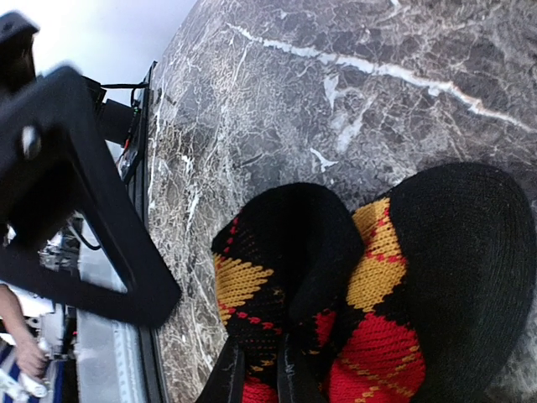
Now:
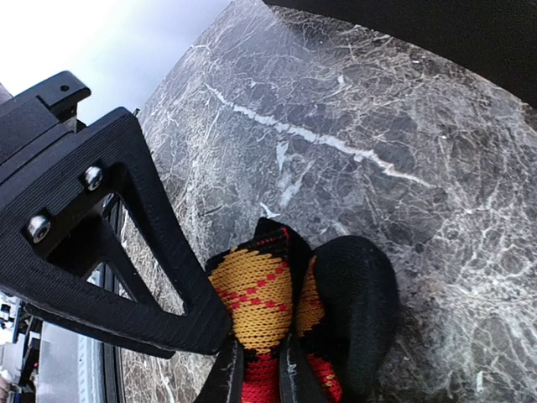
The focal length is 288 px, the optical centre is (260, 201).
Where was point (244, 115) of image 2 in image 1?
[278, 49]
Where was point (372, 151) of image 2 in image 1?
[450, 83]
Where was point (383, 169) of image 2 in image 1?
[469, 105]
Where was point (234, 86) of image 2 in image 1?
[261, 20]
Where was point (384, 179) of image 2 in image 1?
[472, 118]
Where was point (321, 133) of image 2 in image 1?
[380, 62]
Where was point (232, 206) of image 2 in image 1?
[274, 154]
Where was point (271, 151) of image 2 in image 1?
[317, 86]
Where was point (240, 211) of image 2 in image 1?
[285, 160]
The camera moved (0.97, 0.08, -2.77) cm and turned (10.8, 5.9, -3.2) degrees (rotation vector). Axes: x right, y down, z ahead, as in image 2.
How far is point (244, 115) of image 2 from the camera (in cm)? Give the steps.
In image 1: (278, 49)
Lens distortion: too large to triangulate
Depth by eye: about 21.1 cm
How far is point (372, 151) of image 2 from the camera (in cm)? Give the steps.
In image 1: (450, 83)
Lens distortion: too large to triangulate
Depth by eye: about 11.8 cm
